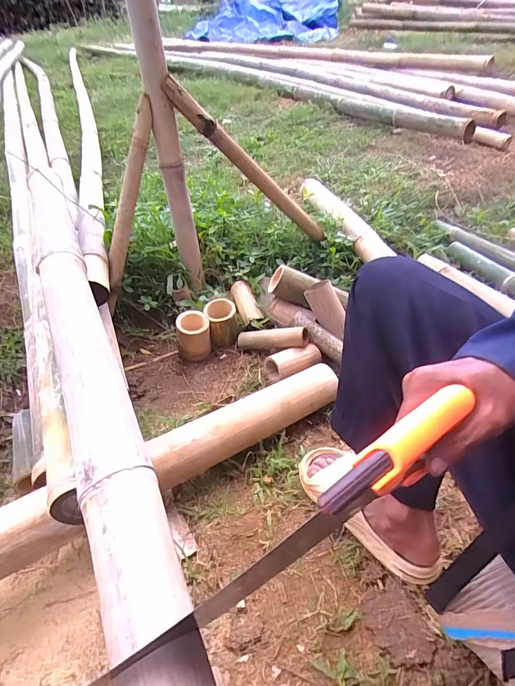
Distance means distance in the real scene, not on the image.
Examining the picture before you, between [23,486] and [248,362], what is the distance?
0.511m

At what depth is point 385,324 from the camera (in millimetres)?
473

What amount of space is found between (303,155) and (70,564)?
151.1cm

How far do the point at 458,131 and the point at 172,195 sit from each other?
4.110 feet

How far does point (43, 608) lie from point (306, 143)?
1.690 m

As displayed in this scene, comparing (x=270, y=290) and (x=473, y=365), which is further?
(x=270, y=290)

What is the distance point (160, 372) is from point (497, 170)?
1.442 m

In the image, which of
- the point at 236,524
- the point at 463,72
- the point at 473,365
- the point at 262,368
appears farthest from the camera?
the point at 463,72

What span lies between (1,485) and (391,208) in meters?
1.274

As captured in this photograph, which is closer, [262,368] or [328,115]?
[262,368]

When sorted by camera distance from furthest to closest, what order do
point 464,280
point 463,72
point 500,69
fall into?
point 500,69, point 463,72, point 464,280

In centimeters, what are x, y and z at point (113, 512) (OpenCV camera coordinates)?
(-14.9, 17.5, 39.4)

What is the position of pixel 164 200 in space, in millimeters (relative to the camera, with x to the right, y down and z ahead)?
(-313, -478, 1281)

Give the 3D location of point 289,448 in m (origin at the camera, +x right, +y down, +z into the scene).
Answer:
(0.065, 0.213, 0.768)

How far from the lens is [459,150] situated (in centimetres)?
152.3

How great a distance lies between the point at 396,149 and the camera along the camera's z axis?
153.6 centimetres

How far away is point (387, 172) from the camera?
4.643 ft

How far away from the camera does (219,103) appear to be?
6.508 feet

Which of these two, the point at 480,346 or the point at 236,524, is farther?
the point at 236,524

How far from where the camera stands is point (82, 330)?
0.574 metres

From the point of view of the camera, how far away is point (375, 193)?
4.266ft

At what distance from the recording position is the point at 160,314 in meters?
1.026

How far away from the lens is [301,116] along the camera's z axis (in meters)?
1.766
